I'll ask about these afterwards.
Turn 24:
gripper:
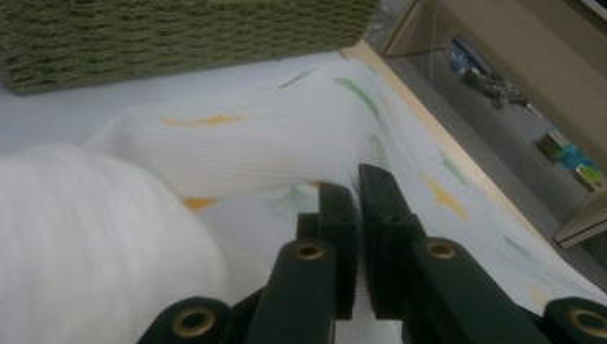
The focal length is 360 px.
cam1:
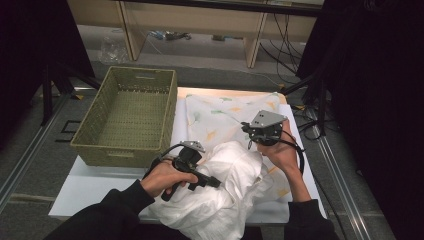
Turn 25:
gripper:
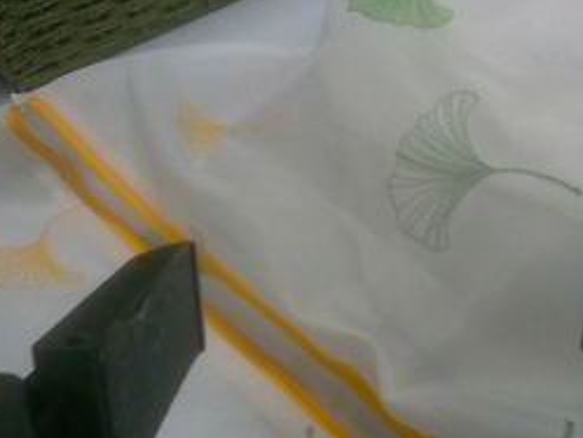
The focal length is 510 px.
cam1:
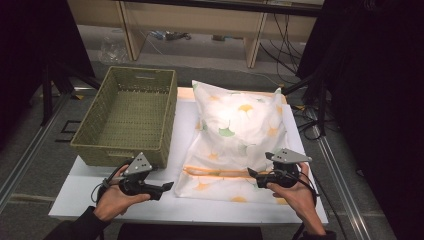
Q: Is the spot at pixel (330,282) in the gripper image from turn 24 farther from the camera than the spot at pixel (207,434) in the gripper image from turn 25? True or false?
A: false
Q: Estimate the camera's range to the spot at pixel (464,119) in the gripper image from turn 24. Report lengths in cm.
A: 182.0 cm
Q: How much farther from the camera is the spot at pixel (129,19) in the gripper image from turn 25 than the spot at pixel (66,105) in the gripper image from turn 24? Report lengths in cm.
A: 6.0 cm
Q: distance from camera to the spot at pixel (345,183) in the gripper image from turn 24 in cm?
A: 11.3 cm
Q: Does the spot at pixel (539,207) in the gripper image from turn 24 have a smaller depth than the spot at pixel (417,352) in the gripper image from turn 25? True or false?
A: false
